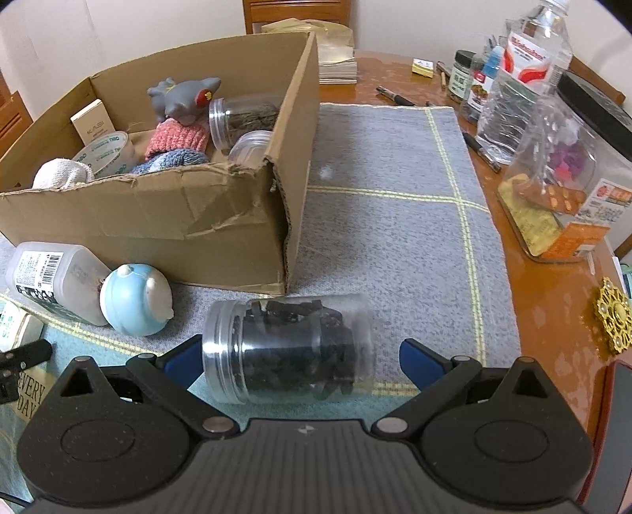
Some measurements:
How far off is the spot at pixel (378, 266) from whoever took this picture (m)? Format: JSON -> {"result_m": 0.19}
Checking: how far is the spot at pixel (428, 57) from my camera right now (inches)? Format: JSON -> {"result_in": 32}
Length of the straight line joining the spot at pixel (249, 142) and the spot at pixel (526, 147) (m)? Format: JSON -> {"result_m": 0.24}
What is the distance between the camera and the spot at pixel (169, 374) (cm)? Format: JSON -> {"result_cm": 9}
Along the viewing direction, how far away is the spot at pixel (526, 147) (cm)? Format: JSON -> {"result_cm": 19}
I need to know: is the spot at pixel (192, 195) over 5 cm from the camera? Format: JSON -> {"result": true}
